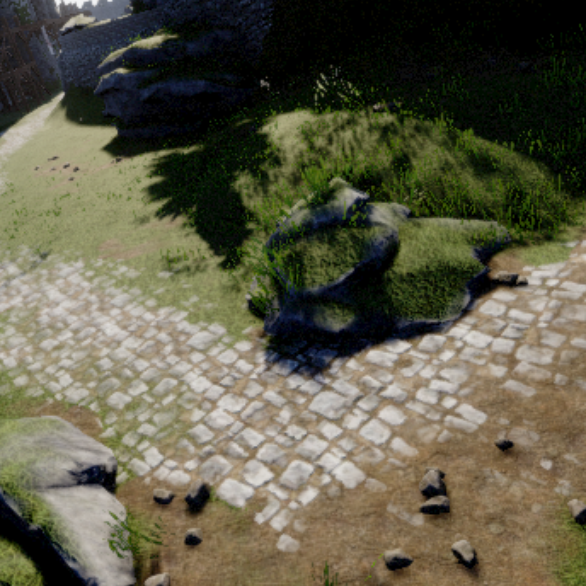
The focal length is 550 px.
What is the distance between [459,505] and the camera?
5692 mm

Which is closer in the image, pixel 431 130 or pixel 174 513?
pixel 174 513

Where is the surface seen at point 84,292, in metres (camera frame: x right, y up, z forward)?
(-4.62, 0.03, 11.52)

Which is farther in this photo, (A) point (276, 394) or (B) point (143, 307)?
(B) point (143, 307)

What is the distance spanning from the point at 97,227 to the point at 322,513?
1160 cm

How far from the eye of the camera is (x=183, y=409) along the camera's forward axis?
763cm

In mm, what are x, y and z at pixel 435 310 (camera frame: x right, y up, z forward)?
(2007, -239, 8241)

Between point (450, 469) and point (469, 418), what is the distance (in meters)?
0.78

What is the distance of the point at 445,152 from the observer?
12.0 meters

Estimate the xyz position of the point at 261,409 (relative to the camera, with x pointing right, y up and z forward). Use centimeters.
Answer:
(-46, -154, 734)

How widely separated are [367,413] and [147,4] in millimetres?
27315

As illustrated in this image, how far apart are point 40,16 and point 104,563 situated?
6444 cm

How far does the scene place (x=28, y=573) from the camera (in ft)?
16.4

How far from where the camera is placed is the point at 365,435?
6651mm

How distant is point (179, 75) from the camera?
71.9ft

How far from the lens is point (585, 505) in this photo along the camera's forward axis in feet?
17.8

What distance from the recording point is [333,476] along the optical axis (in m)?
6.22

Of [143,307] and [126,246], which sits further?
[126,246]

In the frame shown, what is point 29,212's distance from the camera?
17.8 metres

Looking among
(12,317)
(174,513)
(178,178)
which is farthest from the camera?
(178,178)

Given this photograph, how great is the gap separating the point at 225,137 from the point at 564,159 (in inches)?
402

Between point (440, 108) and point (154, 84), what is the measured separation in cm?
1384

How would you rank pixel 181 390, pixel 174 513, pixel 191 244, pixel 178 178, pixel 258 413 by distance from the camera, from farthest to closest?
pixel 178 178
pixel 191 244
pixel 181 390
pixel 258 413
pixel 174 513
